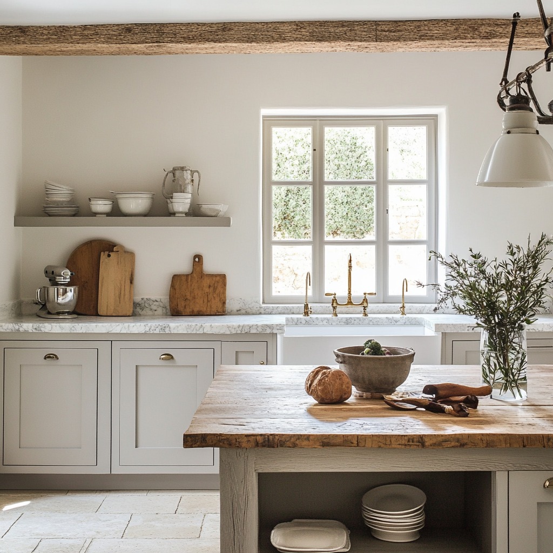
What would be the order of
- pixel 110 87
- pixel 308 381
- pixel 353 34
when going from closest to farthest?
pixel 308 381, pixel 353 34, pixel 110 87

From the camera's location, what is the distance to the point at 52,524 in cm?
303

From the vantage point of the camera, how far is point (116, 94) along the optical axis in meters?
4.04

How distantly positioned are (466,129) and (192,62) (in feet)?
6.27

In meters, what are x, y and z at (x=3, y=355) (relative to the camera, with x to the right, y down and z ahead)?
(-1.56, 0.45, 3.44)

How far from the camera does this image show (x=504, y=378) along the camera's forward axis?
1.91 meters

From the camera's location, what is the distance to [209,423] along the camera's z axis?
5.34 feet

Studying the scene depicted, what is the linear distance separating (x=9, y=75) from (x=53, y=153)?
54 centimetres

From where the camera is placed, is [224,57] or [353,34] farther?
[224,57]

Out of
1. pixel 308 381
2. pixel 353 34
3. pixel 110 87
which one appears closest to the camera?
pixel 308 381

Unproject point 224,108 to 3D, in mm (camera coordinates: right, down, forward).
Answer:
(-349, -1138, 4059)

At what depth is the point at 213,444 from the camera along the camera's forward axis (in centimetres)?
152

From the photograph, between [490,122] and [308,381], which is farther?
[490,122]

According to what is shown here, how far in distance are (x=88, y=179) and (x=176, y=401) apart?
1.66m

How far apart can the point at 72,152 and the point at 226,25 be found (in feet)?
4.70

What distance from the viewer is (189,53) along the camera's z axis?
11.2 ft

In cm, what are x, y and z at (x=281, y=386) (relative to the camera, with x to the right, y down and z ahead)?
(2, 38, 210)

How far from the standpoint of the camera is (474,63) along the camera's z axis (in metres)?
4.05

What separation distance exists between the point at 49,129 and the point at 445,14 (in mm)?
2605

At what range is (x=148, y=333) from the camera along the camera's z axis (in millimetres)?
3453

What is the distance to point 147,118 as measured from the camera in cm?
405

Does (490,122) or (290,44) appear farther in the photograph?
(490,122)

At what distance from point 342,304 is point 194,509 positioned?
1632 millimetres
